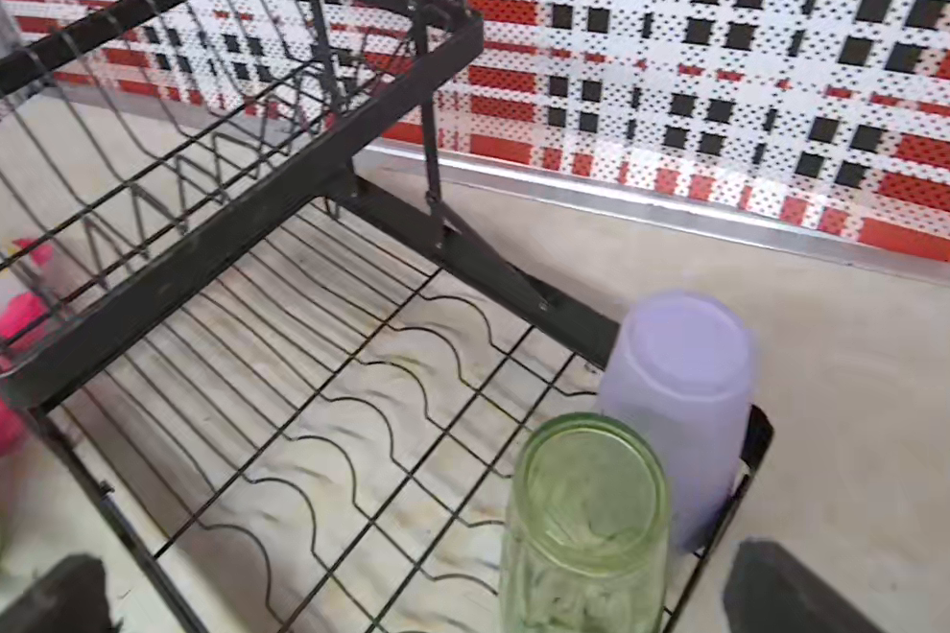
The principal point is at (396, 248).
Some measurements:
Suppose the fingertips of the gripper sit at the origin. Along the camera axes, x right, y down, z forward, where is the lilac plastic tumbler, in mm?
(121, 7, 201)
